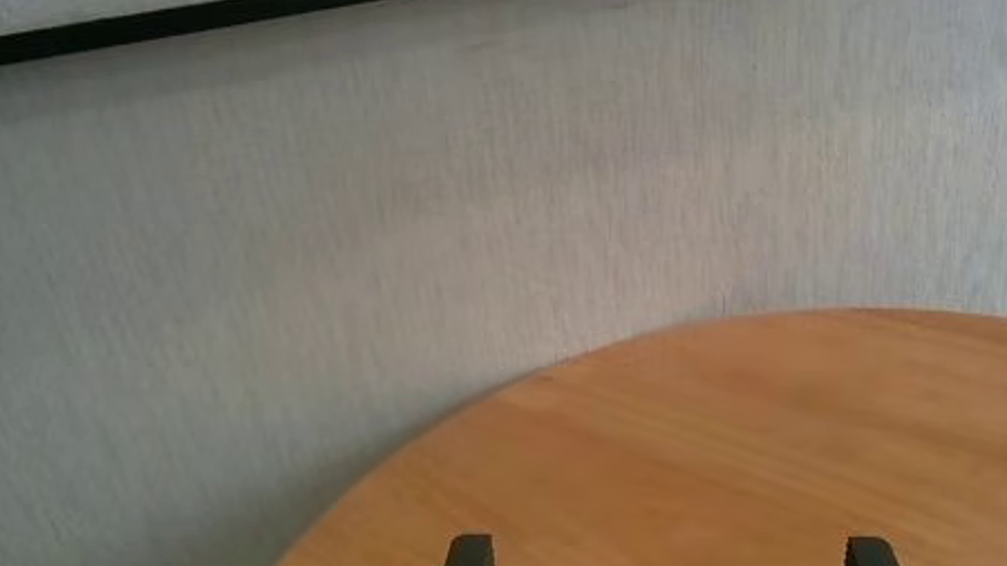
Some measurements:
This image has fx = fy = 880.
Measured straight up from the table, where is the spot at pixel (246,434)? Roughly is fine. Its height is 2 centimeters.
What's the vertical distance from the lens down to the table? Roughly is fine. It's 30 centimeters up.
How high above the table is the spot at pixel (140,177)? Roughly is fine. It's 17 centimeters up.
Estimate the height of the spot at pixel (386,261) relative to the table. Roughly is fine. It's 10 centimeters up.
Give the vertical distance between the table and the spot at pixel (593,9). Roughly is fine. Its height is 21 centimeters.
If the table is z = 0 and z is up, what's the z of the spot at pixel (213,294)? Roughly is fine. It's 11 centimeters up.
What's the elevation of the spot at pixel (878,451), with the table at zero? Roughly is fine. It's 0 centimeters up.
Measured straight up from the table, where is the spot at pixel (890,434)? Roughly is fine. It's 0 centimeters up.
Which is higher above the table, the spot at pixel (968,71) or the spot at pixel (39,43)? It's the spot at pixel (39,43).
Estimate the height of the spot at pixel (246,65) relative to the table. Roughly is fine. It's 22 centimeters up.
